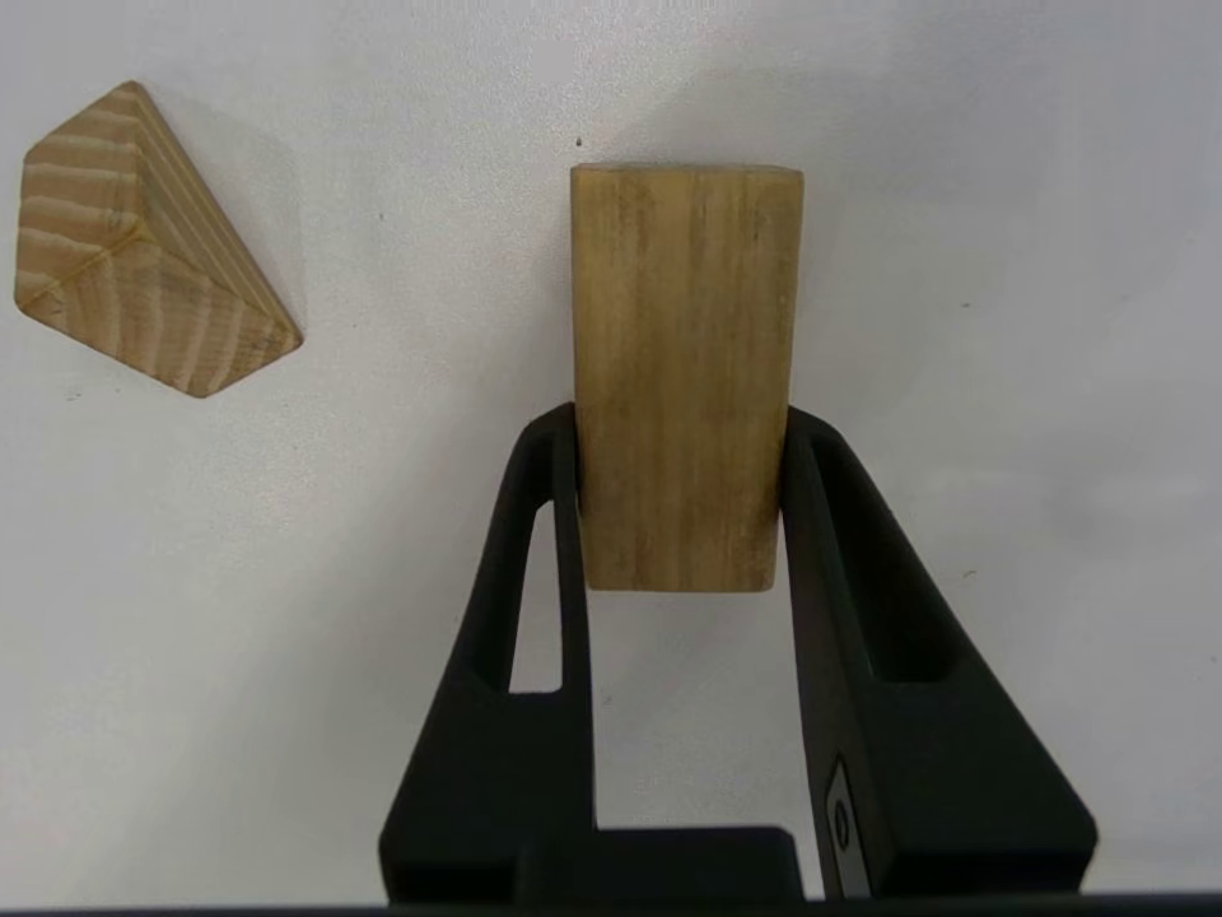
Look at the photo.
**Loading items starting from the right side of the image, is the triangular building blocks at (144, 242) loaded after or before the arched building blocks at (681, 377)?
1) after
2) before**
1)

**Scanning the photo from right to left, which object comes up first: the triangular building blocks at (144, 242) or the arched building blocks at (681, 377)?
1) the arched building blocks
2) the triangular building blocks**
1)

